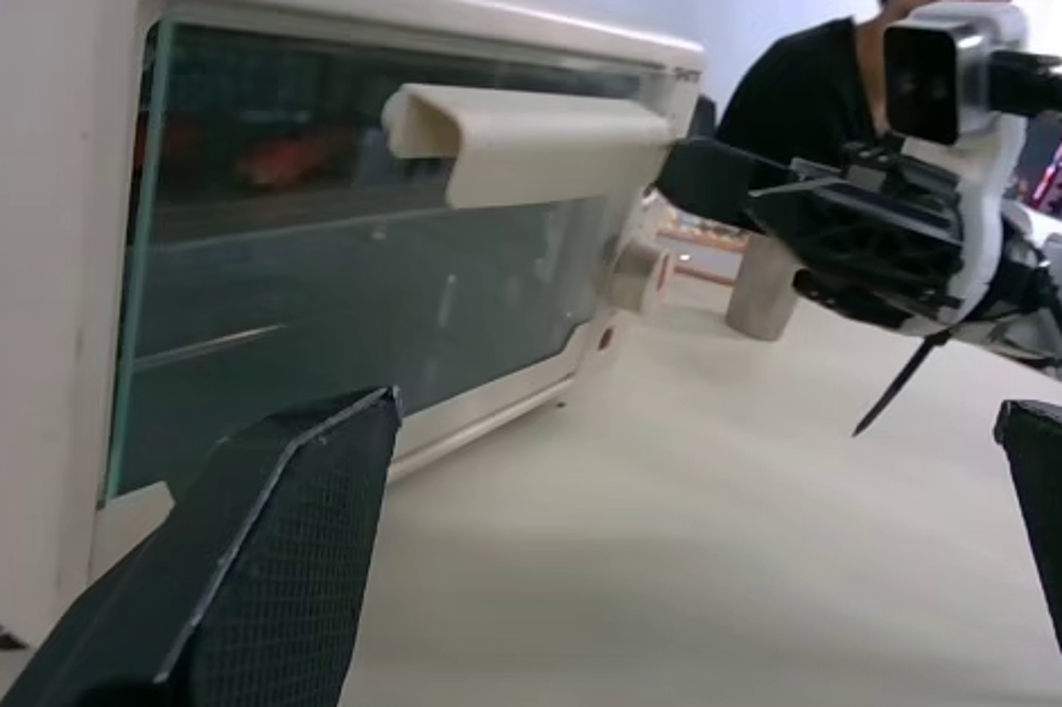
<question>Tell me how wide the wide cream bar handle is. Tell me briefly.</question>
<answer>I'd say 3.3 cm.</answer>
